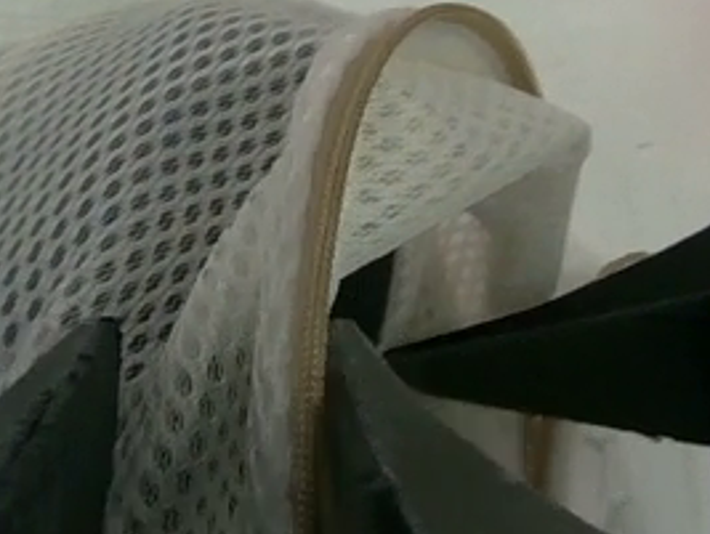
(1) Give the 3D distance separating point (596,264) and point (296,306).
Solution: It's about 256 mm.
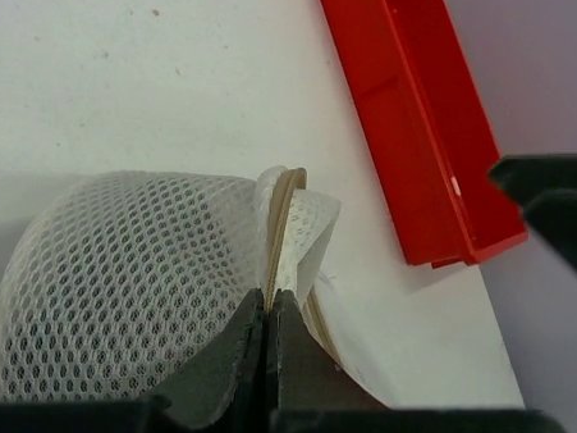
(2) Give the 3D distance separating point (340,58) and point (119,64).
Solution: It's about 328 mm.
